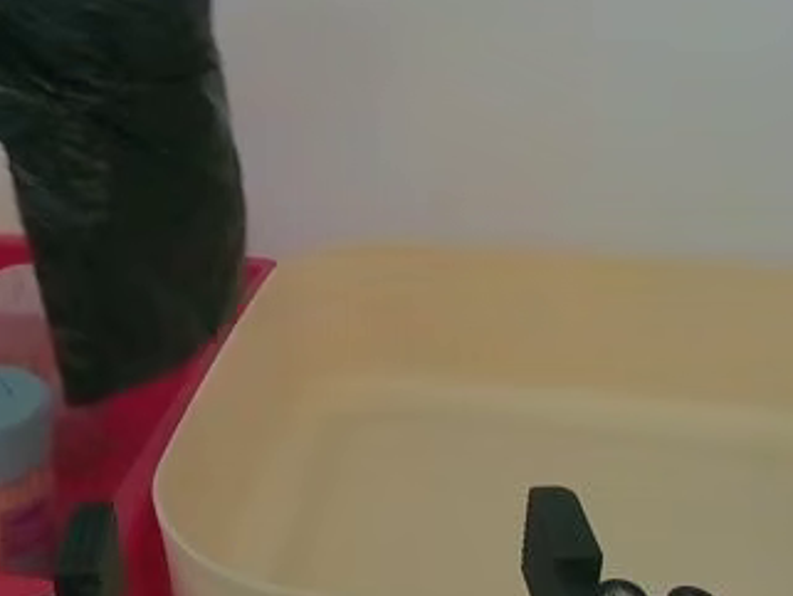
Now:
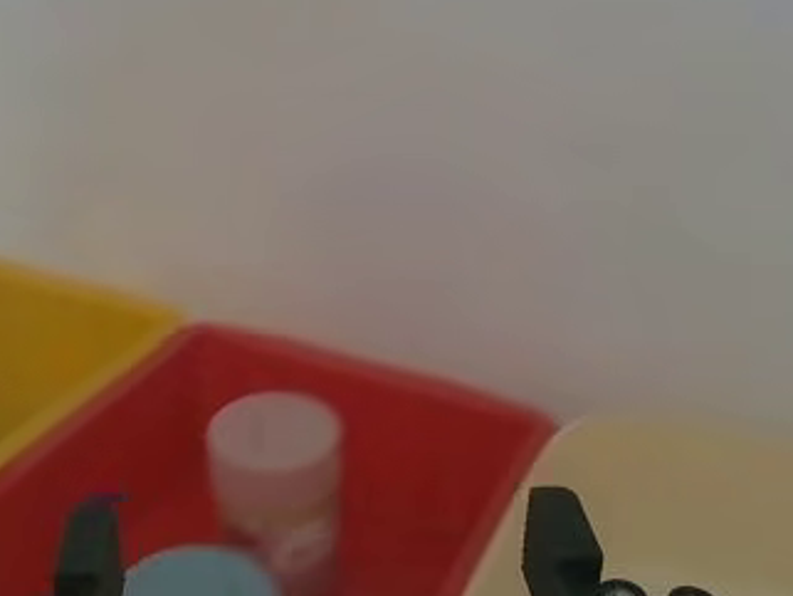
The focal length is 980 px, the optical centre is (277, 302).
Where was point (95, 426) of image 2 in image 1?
out of view
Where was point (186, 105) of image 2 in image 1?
out of view
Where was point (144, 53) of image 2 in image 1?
out of view
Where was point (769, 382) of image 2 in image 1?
[448, 224]
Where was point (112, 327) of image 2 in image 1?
out of view
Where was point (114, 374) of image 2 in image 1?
out of view
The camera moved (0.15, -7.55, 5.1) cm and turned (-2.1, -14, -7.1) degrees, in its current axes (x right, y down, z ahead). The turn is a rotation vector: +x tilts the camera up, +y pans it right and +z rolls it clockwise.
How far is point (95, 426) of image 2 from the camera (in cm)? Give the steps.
In image 1: out of view, so can't triangulate
Estimated depth ≈ 39.7 cm
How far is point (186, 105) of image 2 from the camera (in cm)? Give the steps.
In image 1: out of view, so can't triangulate
Estimated depth ≈ 50.2 cm
